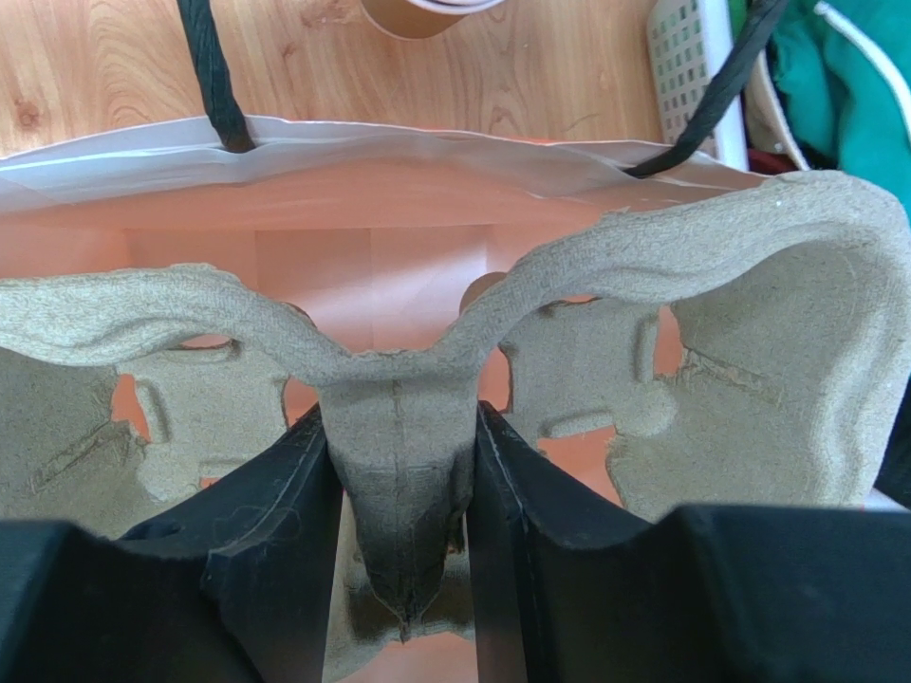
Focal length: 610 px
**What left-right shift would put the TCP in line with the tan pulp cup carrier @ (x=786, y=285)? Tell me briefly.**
Roughly 8.2 cm to the right.

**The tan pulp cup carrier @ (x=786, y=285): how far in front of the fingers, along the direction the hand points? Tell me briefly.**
Approx. 0.9 cm.

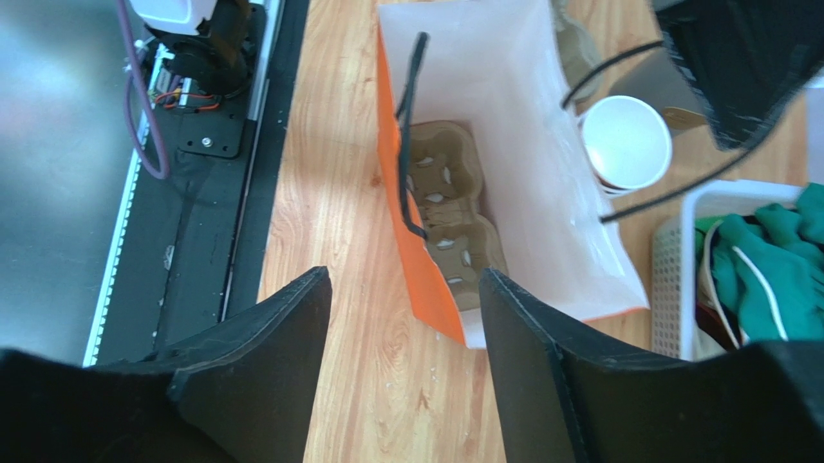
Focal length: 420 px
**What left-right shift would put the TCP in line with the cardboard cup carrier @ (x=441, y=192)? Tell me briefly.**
Roughly 4.2 cm to the right.

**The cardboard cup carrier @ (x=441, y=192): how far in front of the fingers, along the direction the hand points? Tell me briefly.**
Approx. 28.1 cm.

